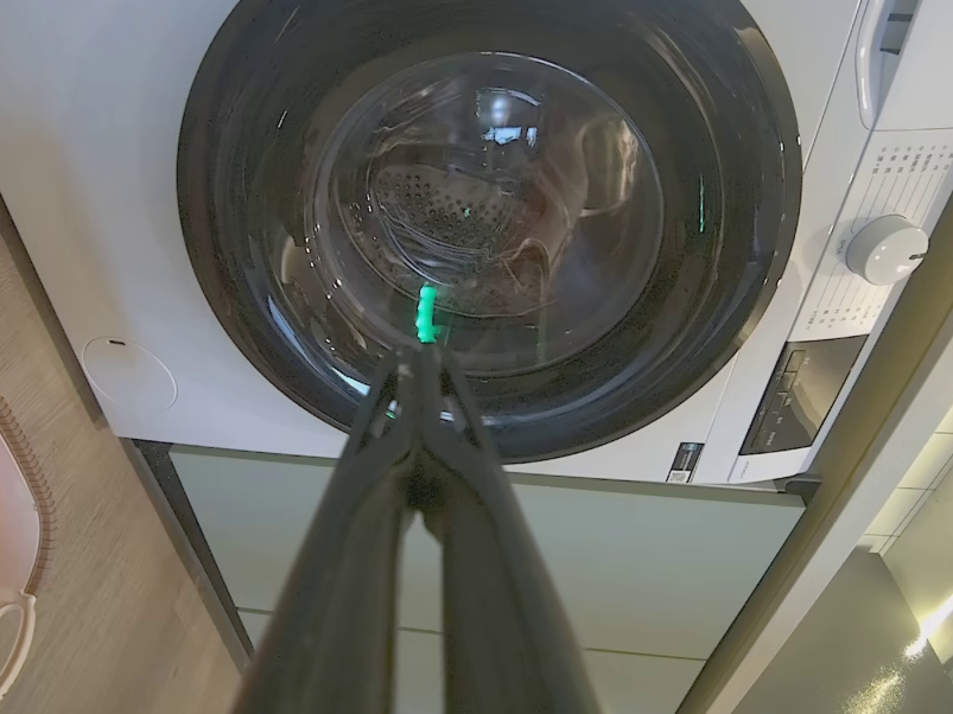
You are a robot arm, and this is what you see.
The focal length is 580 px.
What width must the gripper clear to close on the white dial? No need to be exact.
51 millimetres.
